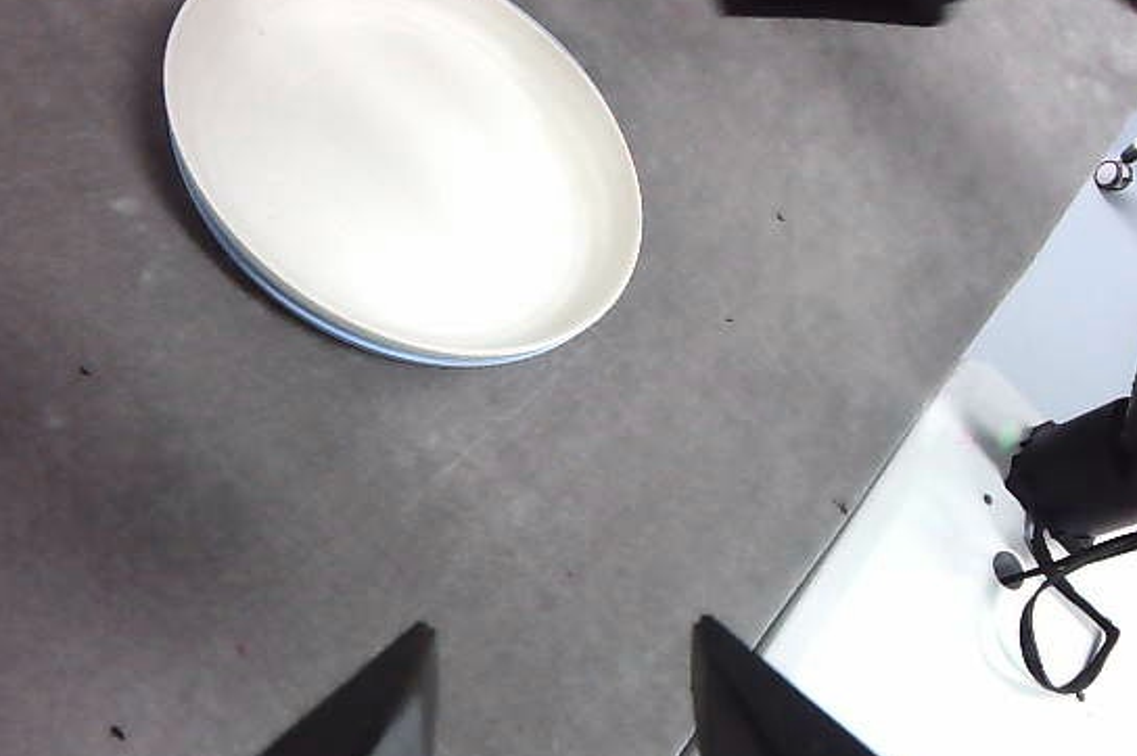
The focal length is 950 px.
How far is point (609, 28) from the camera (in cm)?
50.8
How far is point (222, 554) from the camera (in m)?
0.327
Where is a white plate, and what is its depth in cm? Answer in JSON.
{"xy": [406, 136], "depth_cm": 41.9}
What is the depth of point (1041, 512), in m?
0.507
